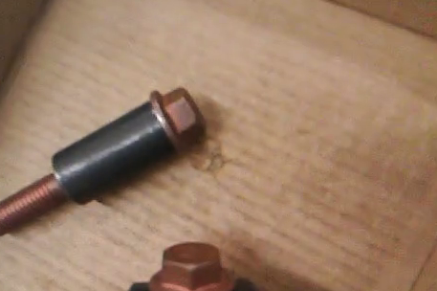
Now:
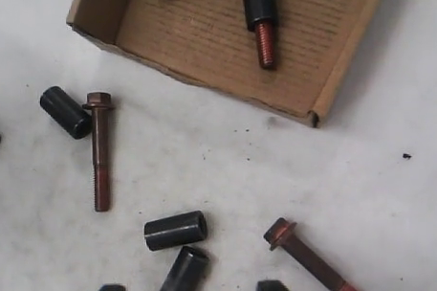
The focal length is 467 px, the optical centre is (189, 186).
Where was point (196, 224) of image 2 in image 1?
out of view
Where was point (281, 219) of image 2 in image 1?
out of view
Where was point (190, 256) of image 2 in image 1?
out of view
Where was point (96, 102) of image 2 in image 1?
out of view
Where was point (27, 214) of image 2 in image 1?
out of view
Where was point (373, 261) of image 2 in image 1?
out of view
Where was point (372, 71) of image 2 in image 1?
out of view
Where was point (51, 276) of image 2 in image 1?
out of view
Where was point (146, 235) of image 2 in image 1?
out of view
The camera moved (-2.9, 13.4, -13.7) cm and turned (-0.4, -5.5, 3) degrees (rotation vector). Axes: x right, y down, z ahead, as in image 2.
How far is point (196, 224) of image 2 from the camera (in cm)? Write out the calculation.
Match in image 1: out of view, so can't triangulate
Depth ≈ 26.4 cm
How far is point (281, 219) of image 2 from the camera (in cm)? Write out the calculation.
Match in image 1: out of view, so can't triangulate
Depth ≈ 25.5 cm
